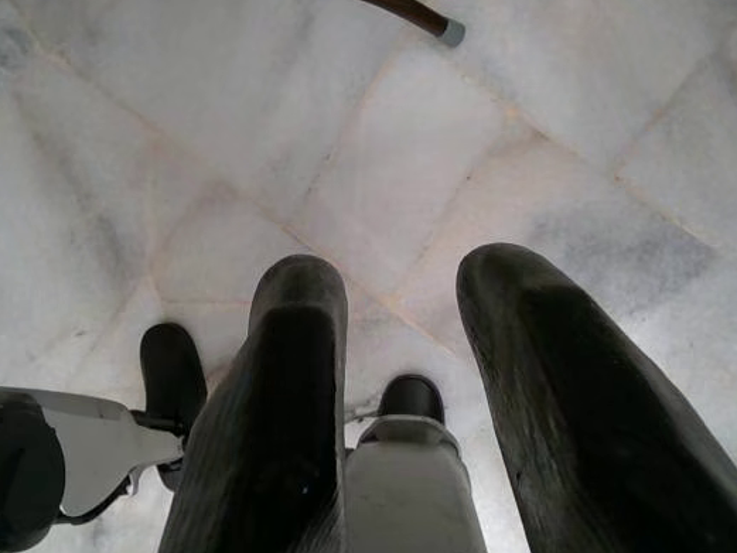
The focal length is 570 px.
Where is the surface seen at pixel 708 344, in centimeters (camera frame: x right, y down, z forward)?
(35.7, 7.1, 61.5)

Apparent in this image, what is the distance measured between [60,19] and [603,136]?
66.4cm

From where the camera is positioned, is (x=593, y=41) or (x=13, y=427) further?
(x=593, y=41)

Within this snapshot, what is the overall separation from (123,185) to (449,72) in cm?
40.5

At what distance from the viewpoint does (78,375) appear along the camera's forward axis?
679mm

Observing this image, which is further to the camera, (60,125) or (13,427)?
(60,125)

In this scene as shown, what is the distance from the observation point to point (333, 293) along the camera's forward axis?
0.10m

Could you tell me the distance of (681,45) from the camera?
0.61 meters

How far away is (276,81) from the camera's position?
0.65 meters

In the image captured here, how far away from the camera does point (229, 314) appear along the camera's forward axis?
0.66m

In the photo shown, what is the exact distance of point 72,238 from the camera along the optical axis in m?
0.68

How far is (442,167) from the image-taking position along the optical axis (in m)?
0.63

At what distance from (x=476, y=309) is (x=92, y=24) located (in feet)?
2.47

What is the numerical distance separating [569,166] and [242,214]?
0.37 meters

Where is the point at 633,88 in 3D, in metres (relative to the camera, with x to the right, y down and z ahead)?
(0.284, -0.202, 0.618)

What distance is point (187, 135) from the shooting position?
26.13 inches

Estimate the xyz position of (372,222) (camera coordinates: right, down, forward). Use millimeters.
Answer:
(4, -60, 642)

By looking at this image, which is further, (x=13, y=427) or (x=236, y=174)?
(x=236, y=174)

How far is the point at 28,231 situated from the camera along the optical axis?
0.69 metres

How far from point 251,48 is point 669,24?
1.517ft

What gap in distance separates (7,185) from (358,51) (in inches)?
18.44
